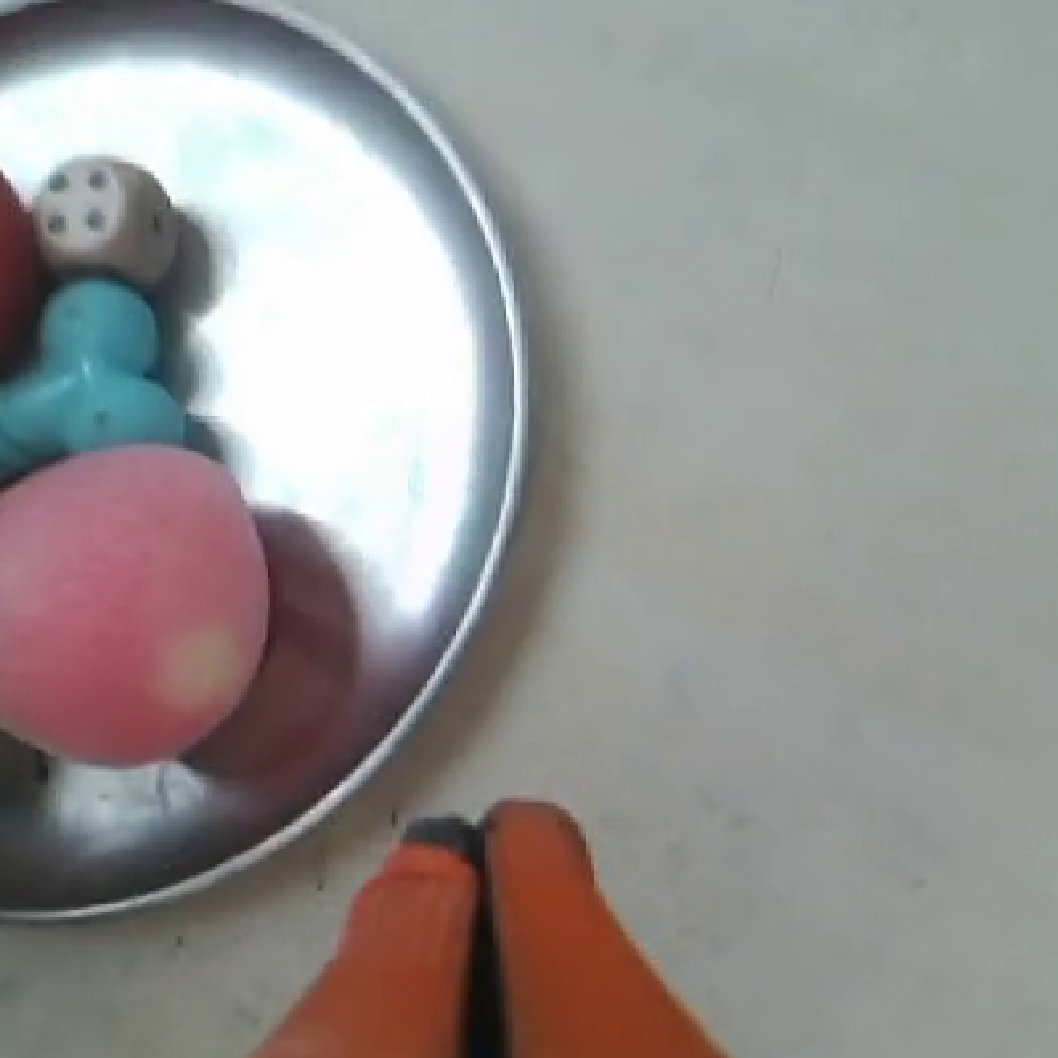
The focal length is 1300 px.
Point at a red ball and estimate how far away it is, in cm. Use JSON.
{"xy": [107, 587], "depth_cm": 28.5}
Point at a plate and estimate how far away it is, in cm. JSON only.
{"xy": [348, 335], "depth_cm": 35.9}
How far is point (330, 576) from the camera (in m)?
0.347
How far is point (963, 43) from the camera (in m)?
0.339
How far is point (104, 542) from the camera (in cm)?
28.7
